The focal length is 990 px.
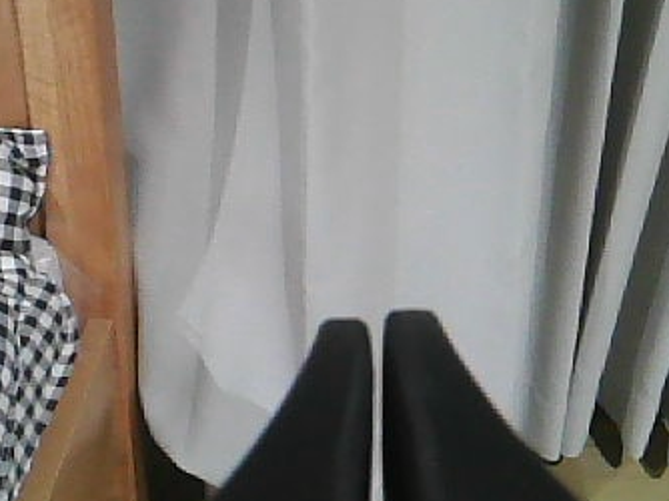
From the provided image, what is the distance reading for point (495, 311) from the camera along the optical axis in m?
1.025

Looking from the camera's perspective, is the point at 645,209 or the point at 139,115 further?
the point at 645,209

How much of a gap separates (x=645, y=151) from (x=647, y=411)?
39.1 cm

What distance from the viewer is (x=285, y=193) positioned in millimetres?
948

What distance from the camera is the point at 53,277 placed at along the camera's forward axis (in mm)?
873

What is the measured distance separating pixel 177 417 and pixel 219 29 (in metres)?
0.396

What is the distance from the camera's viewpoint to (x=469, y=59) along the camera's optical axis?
899 millimetres

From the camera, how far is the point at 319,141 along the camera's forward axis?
0.895 m

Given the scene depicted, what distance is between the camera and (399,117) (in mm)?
928

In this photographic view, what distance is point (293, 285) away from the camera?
3.214 feet

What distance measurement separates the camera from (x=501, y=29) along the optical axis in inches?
34.74

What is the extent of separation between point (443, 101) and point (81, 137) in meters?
0.328

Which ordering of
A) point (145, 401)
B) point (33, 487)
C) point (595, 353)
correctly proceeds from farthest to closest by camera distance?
point (595, 353), point (145, 401), point (33, 487)

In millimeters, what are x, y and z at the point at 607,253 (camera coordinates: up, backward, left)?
(-4, -1133, -313)

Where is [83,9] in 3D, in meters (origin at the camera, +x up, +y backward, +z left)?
(0.190, -0.778, 0.198)

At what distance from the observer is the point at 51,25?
0.786 m

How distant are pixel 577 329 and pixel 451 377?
1164mm

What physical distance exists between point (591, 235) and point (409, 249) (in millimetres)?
270

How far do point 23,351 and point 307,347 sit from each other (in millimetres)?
302

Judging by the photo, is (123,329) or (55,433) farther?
(123,329)

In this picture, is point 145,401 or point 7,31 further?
point 145,401

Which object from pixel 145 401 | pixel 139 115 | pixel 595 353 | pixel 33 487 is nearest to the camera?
pixel 33 487

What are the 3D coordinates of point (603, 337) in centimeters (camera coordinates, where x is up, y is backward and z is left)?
(-10.5, -121.4, -32.7)
